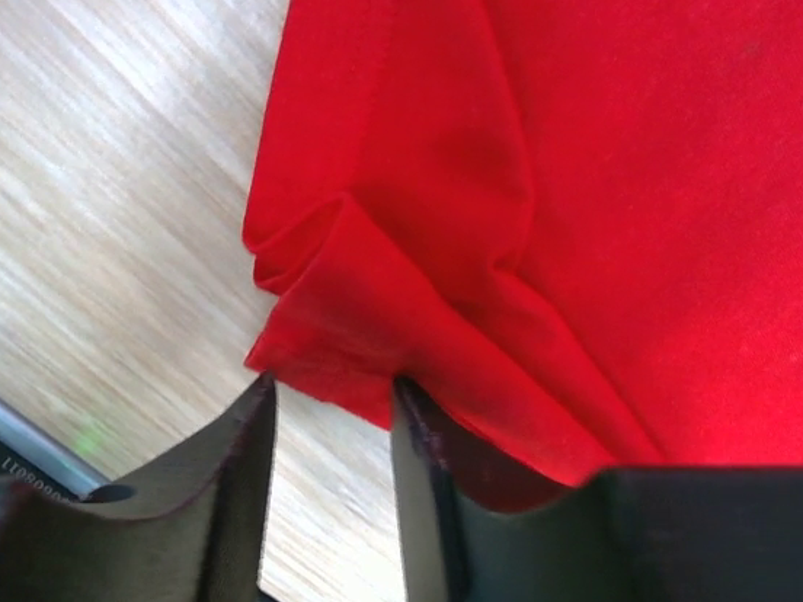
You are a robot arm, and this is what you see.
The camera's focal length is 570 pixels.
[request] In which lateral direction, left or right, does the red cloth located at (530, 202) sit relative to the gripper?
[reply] right
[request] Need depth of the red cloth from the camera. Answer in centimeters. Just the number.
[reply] 12.7
